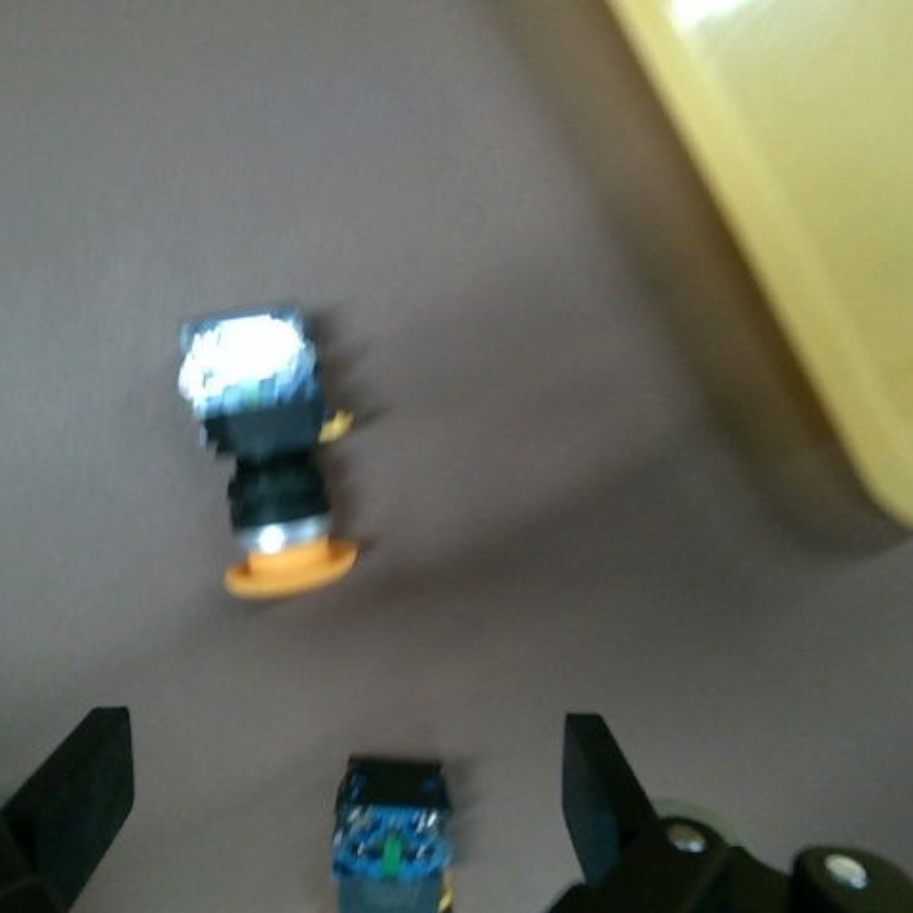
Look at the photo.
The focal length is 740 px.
For the TCP to aim directly at the yellow tray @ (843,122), the required in-plane correction is 0.145 m right and 0.154 m up.
The yellow tray lies at roughly 0.220 m from the camera.
